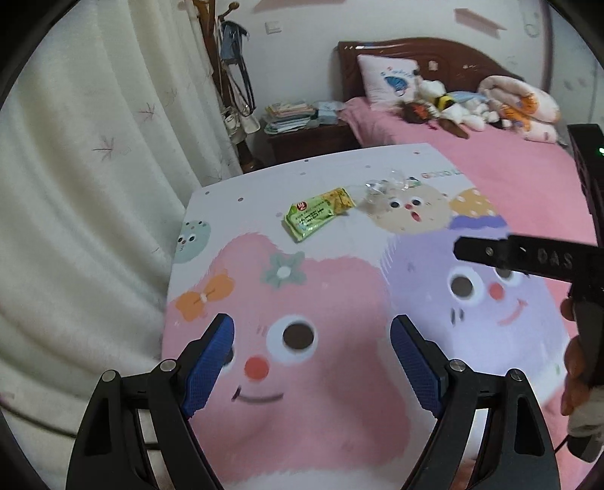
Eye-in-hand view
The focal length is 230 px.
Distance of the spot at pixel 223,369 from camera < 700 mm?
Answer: yes
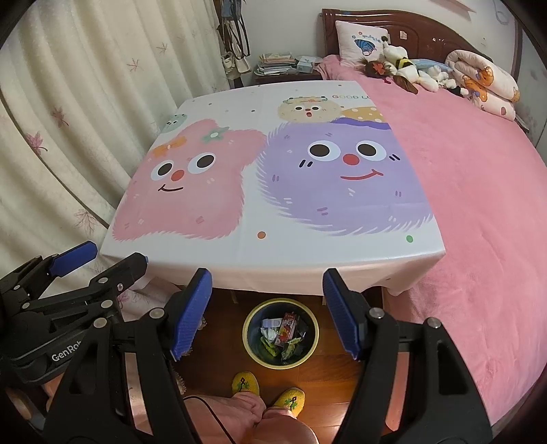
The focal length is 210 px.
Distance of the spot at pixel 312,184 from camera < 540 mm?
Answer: yes
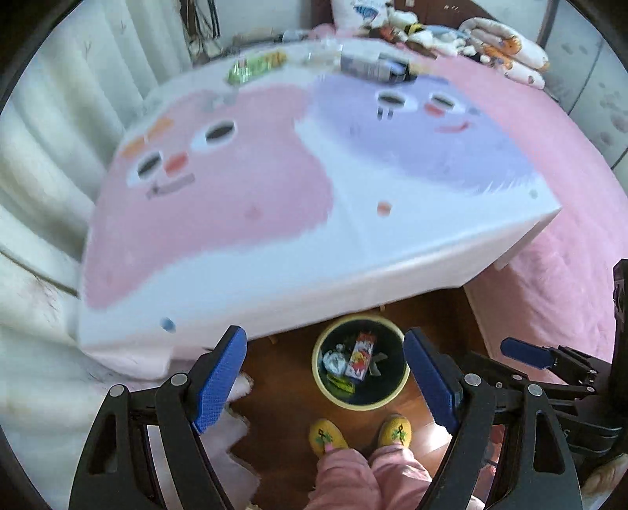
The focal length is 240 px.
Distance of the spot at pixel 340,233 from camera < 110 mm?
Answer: no
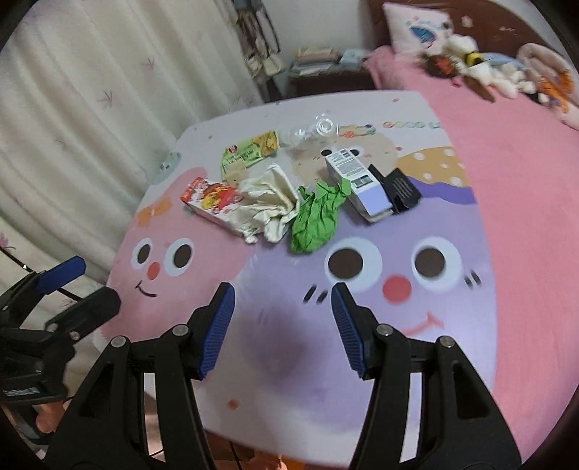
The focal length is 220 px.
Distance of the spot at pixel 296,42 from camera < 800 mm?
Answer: no
